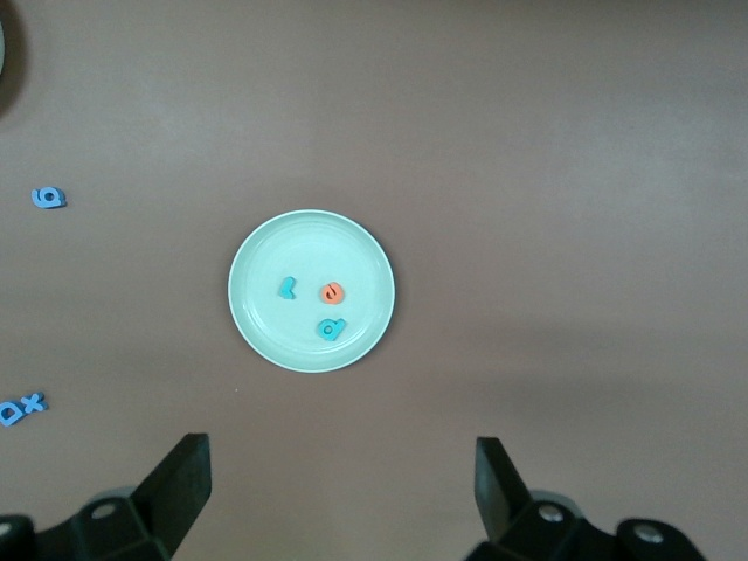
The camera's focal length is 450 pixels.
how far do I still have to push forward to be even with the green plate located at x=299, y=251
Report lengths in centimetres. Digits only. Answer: 39.8
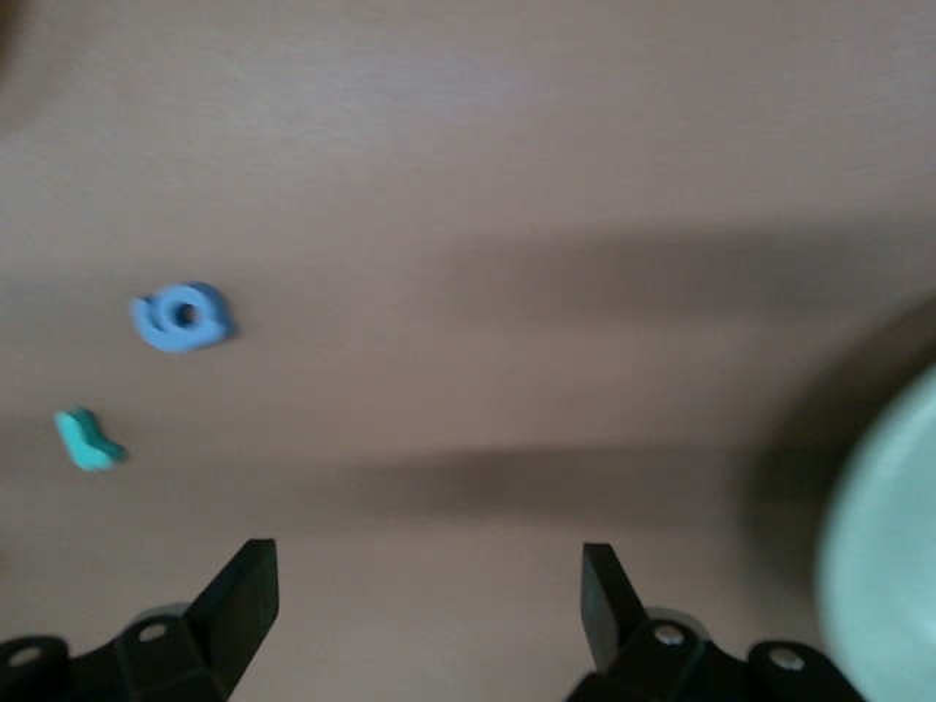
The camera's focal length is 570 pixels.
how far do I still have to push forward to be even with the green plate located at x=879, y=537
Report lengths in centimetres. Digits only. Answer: 3.3
